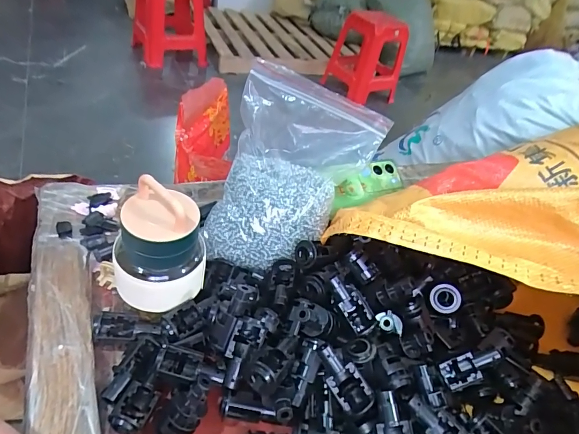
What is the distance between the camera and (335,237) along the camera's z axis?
0.41 meters

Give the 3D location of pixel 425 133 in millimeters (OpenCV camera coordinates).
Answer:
(368, -227, 1042)

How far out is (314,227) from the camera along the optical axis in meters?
0.39

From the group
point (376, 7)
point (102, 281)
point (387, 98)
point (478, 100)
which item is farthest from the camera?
point (387, 98)

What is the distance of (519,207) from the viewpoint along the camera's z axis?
0.32 m

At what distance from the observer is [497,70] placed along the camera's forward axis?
38.30 inches

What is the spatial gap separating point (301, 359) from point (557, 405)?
0.23 m

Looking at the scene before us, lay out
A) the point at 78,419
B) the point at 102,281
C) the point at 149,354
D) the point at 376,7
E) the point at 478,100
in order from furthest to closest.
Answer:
the point at 376,7 → the point at 478,100 → the point at 102,281 → the point at 149,354 → the point at 78,419

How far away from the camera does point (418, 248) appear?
328 millimetres

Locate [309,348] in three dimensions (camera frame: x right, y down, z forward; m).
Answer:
(0.016, 0.107, 0.311)

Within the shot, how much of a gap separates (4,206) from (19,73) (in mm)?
1807

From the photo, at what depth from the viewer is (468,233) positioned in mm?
352

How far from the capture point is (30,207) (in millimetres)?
705

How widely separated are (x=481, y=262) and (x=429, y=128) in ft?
2.65

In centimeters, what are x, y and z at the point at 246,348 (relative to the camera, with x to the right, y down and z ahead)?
(-3.5, 10.8, 31.2)

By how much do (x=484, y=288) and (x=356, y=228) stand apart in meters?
0.20

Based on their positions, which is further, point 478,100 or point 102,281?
point 478,100

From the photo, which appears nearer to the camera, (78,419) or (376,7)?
(78,419)

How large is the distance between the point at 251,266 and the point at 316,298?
80 millimetres

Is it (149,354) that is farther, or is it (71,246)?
(71,246)

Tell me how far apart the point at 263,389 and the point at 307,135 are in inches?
10.29

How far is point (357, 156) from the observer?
41.5cm

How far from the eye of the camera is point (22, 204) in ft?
2.29
